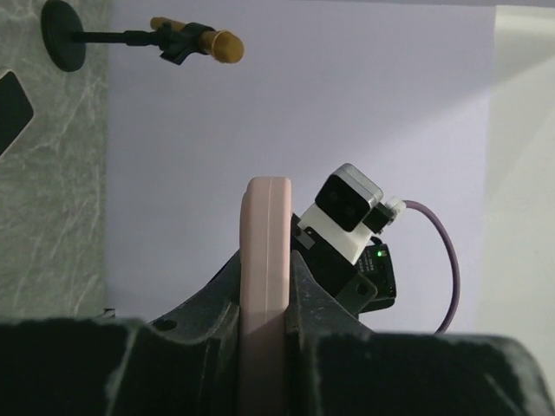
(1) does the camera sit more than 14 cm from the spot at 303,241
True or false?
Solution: True
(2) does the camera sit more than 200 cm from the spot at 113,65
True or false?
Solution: False
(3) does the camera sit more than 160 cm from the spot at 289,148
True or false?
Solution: False
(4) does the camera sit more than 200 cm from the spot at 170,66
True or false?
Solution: False
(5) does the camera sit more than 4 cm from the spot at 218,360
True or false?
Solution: True
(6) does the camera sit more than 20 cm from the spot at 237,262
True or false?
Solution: False
